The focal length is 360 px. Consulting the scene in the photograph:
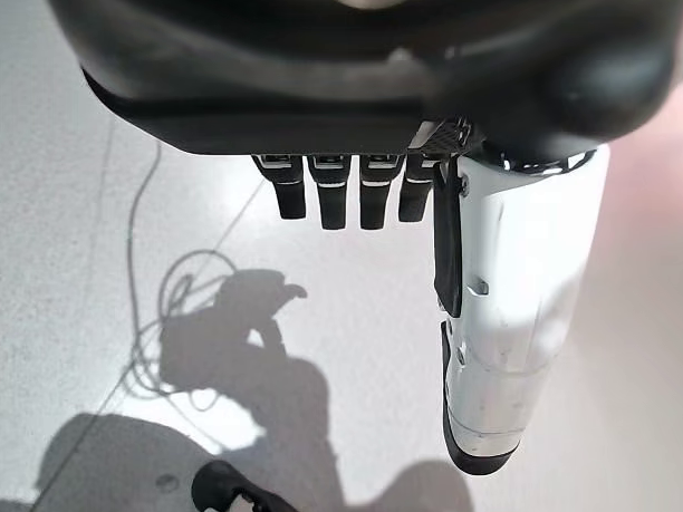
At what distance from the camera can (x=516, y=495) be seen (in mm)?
521

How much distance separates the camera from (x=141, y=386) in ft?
1.476

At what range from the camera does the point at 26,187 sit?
494mm

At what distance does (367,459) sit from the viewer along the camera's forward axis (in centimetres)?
49.1

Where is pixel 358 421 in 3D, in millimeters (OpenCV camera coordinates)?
(24, 227, 503)

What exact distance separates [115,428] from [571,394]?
25.97 inches

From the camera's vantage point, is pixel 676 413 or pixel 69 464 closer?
pixel 69 464

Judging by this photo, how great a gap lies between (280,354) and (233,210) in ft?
0.719

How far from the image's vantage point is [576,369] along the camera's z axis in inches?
23.77

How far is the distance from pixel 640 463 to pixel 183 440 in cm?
70.5

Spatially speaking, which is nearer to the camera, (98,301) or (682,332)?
(98,301)

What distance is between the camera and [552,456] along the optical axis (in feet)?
1.802

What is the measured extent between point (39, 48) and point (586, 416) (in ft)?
3.386

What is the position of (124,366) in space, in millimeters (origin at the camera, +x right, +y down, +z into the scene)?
(-261, 133, 452)

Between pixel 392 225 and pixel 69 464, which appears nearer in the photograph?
pixel 69 464

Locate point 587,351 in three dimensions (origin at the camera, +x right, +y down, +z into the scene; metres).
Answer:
(0.429, 0.167, 0.618)

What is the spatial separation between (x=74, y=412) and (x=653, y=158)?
3.812 feet

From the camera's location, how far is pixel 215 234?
0.525 m

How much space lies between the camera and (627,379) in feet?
2.036

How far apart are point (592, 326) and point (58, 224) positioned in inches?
33.38

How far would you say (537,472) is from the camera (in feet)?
1.764
